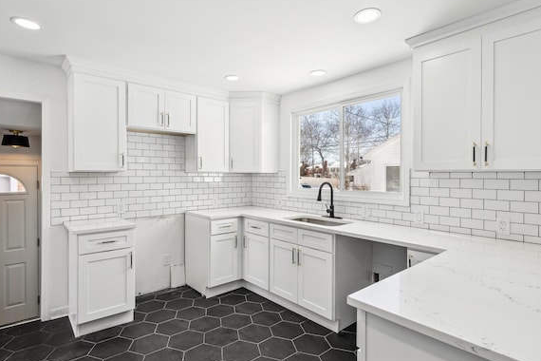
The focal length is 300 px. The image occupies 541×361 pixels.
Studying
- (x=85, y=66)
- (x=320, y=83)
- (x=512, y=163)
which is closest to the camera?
(x=512, y=163)

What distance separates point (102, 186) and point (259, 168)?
1.81m

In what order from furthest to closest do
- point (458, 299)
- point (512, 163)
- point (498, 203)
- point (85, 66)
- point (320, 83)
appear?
1. point (320, 83)
2. point (85, 66)
3. point (498, 203)
4. point (512, 163)
5. point (458, 299)

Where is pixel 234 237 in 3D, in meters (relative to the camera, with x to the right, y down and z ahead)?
(-0.42, 0.68, 3.59)

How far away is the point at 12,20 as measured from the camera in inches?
82.3

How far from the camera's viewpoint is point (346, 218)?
327 cm

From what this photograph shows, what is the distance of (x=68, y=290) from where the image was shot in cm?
301

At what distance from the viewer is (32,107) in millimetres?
3016

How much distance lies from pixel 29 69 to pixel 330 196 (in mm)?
3256

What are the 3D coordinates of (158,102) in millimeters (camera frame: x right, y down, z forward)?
(-1226, -860, 3310)

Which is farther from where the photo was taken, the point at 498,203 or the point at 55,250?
the point at 55,250

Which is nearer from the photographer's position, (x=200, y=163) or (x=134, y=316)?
(x=134, y=316)

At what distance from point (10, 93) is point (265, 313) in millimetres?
3169

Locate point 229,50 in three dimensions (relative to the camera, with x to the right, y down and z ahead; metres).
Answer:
(-0.36, -1.12, 2.62)

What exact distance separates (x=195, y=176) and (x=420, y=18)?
9.70ft

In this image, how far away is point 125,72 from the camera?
304 cm

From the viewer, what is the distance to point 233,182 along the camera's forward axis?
4349 mm

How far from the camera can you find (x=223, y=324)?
2.82m

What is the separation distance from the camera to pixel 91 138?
114 inches

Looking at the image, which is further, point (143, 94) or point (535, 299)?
point (143, 94)

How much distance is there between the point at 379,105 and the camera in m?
3.10

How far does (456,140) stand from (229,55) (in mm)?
1968

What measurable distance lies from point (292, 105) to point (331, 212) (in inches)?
59.3
